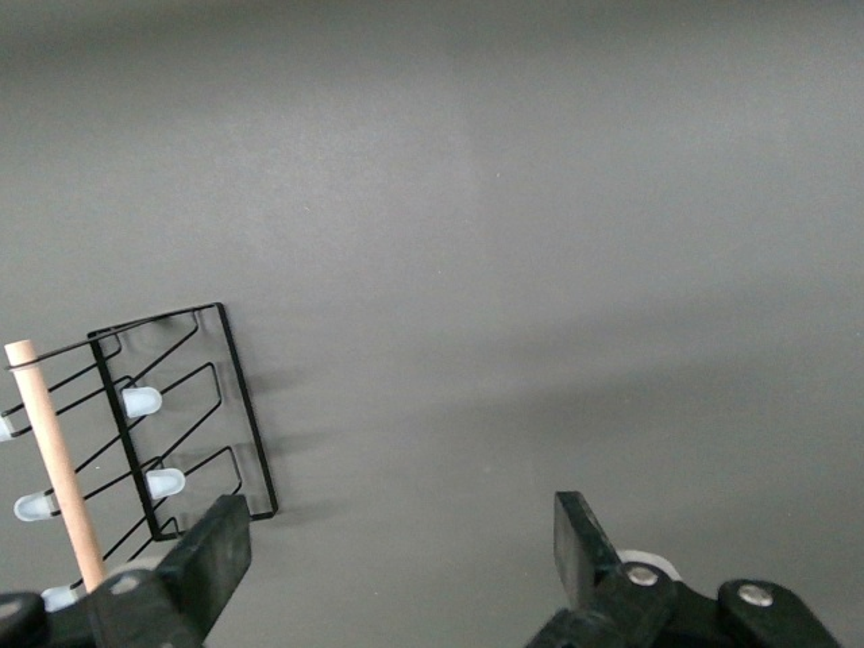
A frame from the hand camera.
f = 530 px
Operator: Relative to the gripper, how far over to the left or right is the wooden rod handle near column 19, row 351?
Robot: left by 251 millimeters
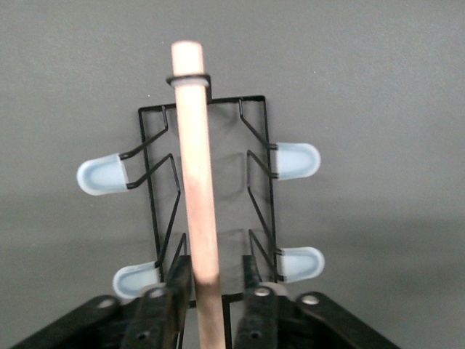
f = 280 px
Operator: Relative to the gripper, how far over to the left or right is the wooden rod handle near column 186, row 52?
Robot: left by 11 millimeters
